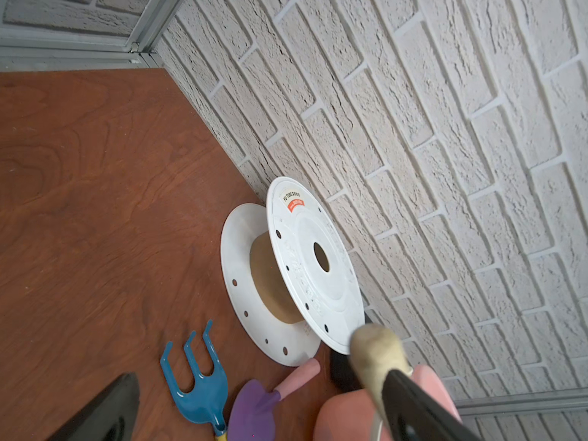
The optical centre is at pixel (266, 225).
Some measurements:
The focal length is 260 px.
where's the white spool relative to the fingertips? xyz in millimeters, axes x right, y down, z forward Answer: (95, 25, 310)
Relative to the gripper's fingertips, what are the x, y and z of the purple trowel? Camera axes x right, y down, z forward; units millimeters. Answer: (-13, 170, 211)
